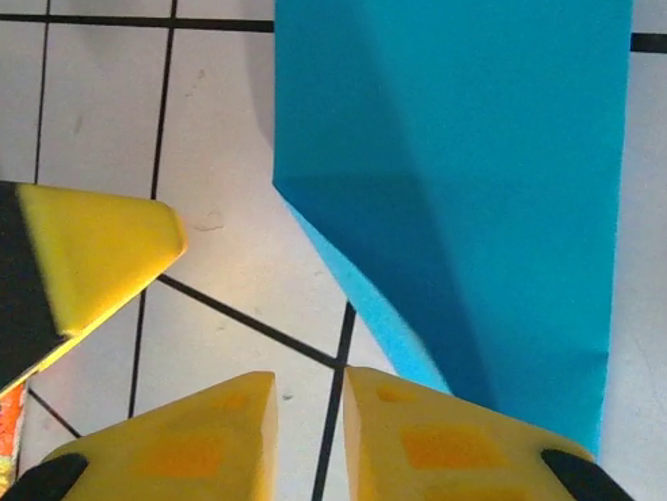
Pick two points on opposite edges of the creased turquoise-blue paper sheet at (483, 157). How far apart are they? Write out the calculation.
Actual size ≈ 9.7 cm
Edge pixels: (275, 157), (620, 158)
Apparent size = √((620 − 275)² + (158 − 157)²) = 345 px
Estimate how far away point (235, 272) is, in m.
0.191
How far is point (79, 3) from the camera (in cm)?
24.8
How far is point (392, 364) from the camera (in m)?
0.152
